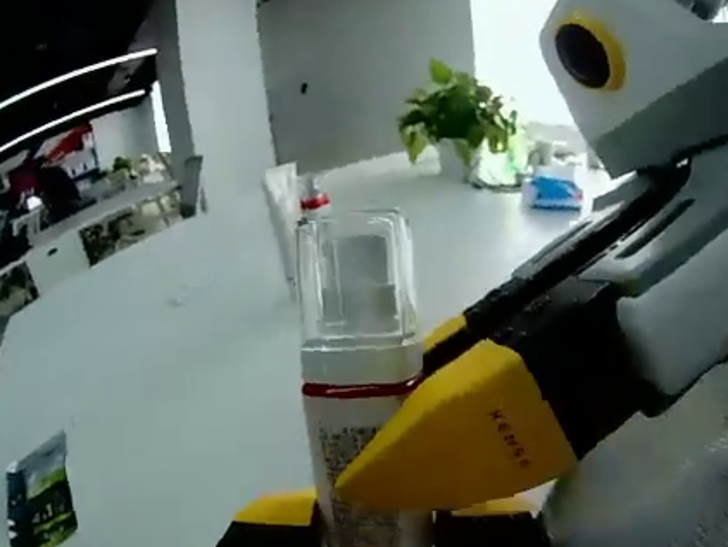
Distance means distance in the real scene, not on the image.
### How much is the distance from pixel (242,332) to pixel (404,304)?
approximately 41.6 centimeters

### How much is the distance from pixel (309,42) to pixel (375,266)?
approximately 362.4 centimeters

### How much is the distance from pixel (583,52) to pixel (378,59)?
approximately 302.9 centimeters

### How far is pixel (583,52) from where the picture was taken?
approximately 8.0 centimeters

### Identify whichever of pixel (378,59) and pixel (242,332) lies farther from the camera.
pixel (378,59)

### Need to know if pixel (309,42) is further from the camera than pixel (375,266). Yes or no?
yes

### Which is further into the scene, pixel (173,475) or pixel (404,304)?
pixel (173,475)

